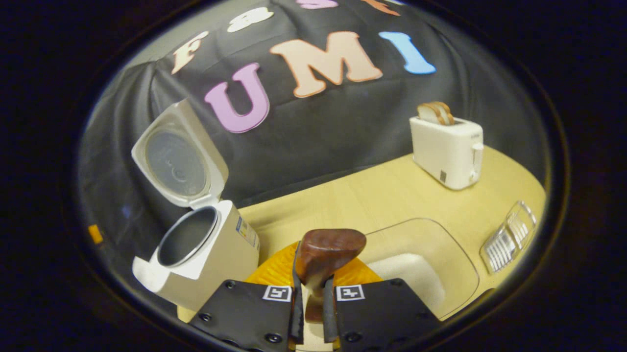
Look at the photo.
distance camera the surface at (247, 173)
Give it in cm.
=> 65.9 centimetres
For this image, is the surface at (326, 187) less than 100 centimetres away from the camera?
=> yes
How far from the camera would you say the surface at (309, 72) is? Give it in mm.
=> 445 millimetres
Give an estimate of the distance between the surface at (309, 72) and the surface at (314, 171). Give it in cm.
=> 45.9 centimetres
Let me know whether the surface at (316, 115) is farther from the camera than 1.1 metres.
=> no
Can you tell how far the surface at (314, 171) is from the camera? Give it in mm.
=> 649 millimetres
